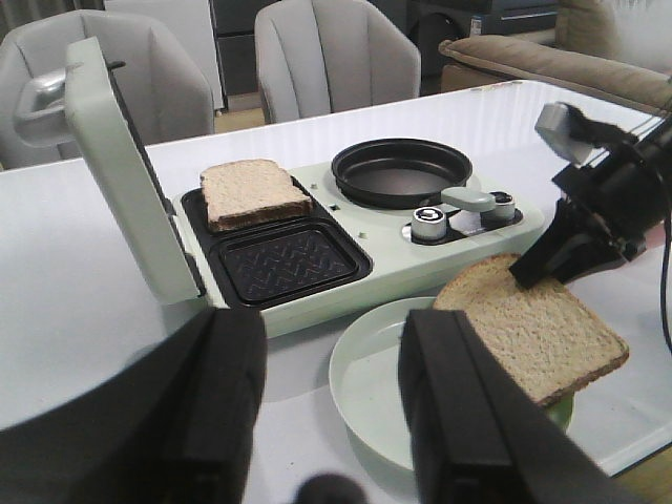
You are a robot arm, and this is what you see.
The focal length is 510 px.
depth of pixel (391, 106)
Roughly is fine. That's 104 centimetres.
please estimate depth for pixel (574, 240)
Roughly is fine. About 39 centimetres from the camera.
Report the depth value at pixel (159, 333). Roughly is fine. 48 centimetres or so.
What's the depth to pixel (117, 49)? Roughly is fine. The camera is 121 centimetres from pixel (117, 49).
